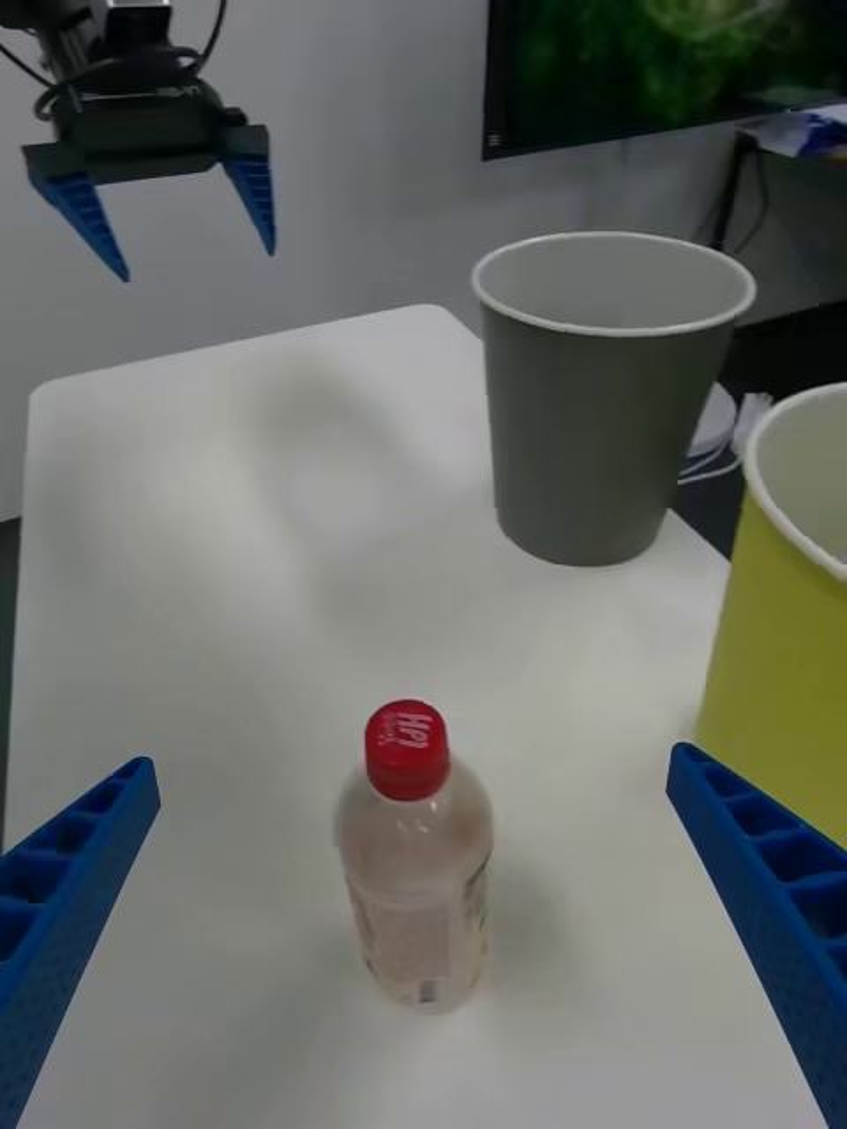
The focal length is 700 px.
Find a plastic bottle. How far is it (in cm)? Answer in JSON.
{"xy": [415, 854], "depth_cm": 26.2}
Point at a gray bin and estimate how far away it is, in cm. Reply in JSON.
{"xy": [600, 422], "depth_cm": 50.7}
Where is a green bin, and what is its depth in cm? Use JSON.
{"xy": [787, 637], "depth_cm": 31.8}
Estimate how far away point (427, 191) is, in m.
1.830
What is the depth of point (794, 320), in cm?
273.0
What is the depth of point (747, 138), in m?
1.955
